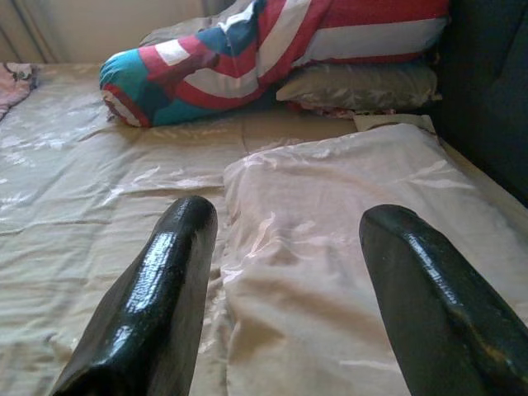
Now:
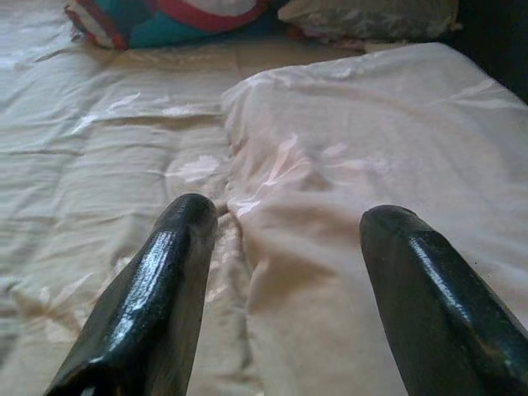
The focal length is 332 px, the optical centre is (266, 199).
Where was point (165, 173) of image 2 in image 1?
hidden
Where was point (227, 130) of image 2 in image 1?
[227, 202]
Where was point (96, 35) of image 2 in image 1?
[127, 118]
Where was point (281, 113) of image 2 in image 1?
[266, 193]
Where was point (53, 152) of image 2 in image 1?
[87, 222]
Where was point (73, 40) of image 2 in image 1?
[109, 121]
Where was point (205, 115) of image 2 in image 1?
[211, 187]
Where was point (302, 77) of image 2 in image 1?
[288, 158]
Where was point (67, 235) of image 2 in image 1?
[94, 294]
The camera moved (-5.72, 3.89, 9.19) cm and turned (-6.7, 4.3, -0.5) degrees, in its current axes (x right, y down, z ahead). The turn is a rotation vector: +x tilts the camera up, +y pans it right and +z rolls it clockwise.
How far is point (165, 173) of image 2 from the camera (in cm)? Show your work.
Match in image 1: hidden, so can't triangulate
Depth by eye ≈ 47.3 cm
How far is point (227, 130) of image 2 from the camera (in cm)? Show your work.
Match in image 1: (227, 202)
Lens distortion: small
Corrected for the turn = (227, 202) rotated by (6.7, -4.3, 0.5) degrees = (201, 162)
Shift in y = 162 - 130 = 32 px
Pixels from centre = 162 - 199 = -37 px
Depth = (focal length × move down - pixels from centre × move ahead) / shift = (332 × 3.89 - (-37) × 9.19) / 32 = (1291.48 - (-340.03)) / 32 = 1631.51 / 32 = 51.0 cm
